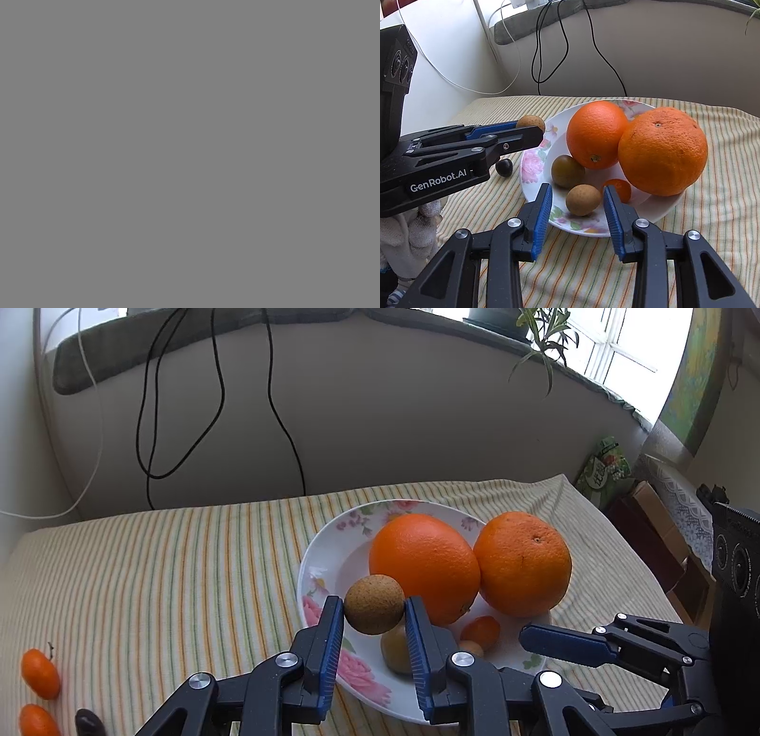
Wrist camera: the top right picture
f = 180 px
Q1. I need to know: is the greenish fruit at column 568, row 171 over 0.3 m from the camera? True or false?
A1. False.

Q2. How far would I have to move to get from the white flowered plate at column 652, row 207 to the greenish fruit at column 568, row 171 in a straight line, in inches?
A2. About 3.3 in.

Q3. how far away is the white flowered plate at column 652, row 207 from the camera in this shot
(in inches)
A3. Roughly 5.1 in from the viewpoint.

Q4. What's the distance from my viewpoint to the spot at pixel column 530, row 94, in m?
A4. It's 0.568 m away.

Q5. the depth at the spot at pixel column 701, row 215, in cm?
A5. It's 12.8 cm away.

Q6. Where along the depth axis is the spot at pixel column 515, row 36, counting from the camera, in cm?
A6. 41.9 cm from the camera.

